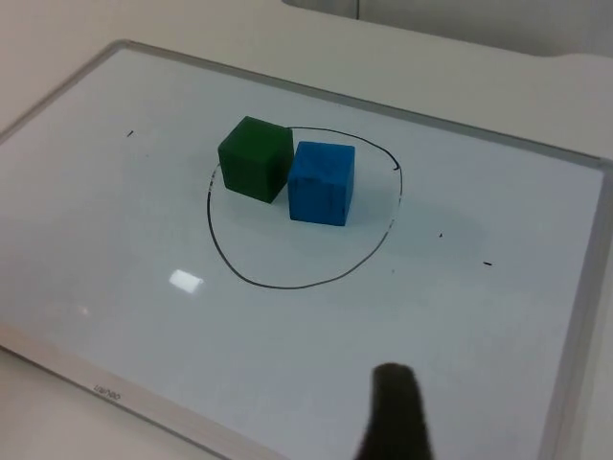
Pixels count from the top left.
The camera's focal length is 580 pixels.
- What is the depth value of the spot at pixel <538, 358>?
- Roughly 16.1 inches.
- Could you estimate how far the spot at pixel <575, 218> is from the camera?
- Estimated at 19.5 inches.
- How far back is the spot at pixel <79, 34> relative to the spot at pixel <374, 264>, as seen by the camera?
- Looks like 10.4 inches.
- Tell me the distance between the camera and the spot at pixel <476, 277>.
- Depth: 18.0 inches.
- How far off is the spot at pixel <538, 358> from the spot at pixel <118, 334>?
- Close to 11.9 inches.
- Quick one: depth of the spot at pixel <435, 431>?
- Around 3.4 inches.
